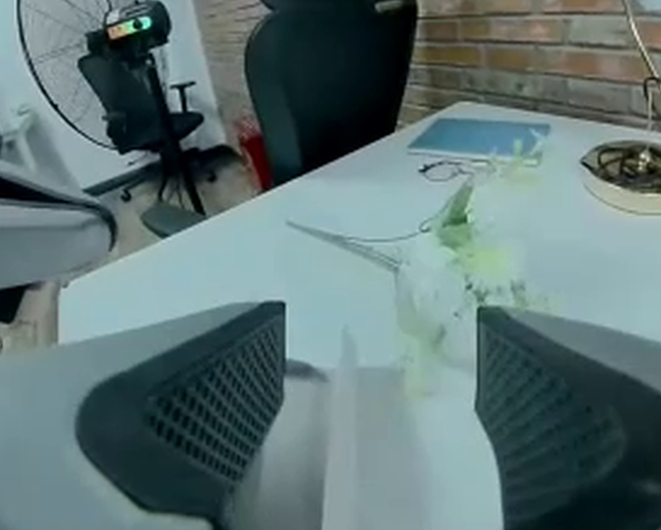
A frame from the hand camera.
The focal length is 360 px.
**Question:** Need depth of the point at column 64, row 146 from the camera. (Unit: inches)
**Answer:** About 91.9 in.

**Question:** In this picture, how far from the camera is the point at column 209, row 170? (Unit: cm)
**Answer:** About 265.8 cm.

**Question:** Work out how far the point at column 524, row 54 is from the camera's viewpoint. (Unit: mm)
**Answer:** About 581 mm.

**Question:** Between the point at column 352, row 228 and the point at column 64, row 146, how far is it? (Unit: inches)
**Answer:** About 110.7 in.

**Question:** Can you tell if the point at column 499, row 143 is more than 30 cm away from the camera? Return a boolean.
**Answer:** True

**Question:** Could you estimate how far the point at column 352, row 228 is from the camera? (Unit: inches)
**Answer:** About 17.7 in.

